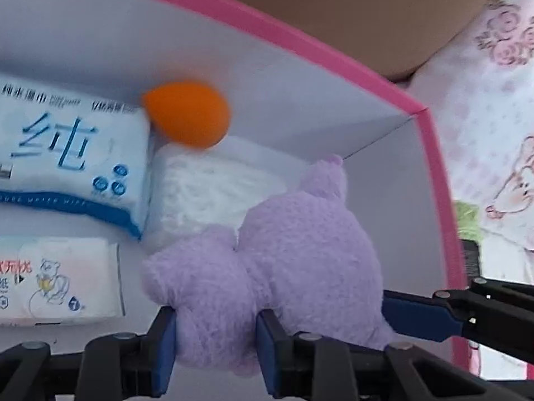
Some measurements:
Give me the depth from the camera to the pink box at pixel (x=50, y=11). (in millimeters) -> It's roughly 182 millimeters from the lens.
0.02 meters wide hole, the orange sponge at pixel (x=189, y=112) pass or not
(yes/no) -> no
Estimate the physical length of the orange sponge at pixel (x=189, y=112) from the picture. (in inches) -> 2.1 inches, roughly.
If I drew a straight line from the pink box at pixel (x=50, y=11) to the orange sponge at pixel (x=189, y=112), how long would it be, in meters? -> Estimated: 0.098 meters.
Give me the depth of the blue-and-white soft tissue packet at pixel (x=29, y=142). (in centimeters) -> That's 20.5 centimeters.
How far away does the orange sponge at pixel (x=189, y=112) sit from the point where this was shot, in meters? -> Somewhere near 0.235 meters.
